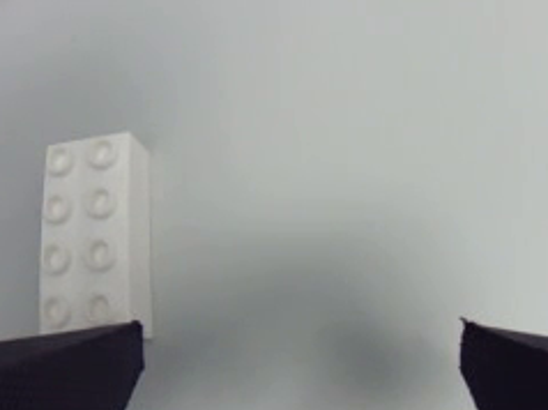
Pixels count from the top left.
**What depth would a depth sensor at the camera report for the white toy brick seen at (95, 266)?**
14.5 cm or so.

